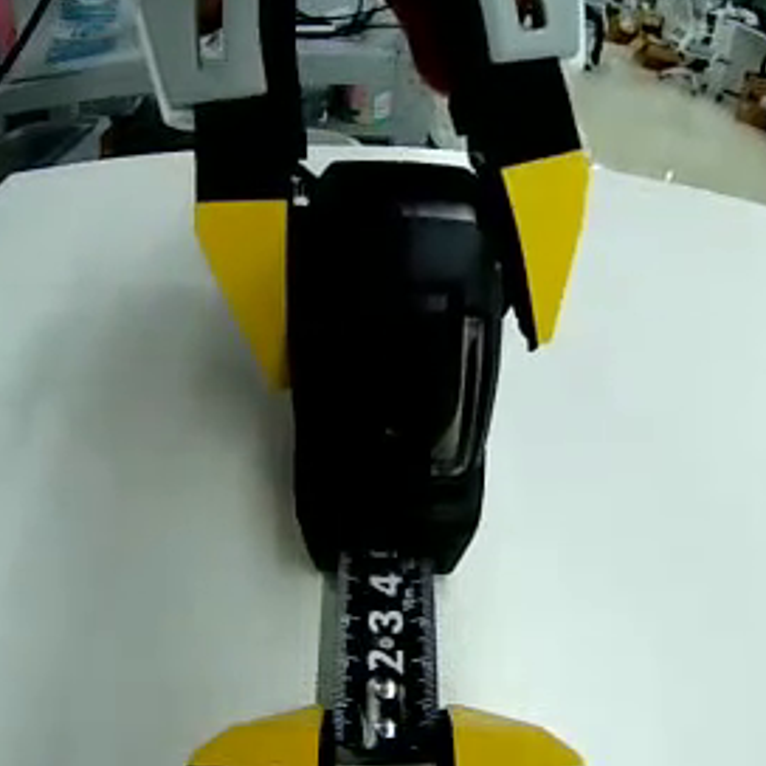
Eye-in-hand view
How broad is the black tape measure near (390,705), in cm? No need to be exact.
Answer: approximately 2 cm
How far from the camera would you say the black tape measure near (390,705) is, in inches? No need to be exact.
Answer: approximately 5 in
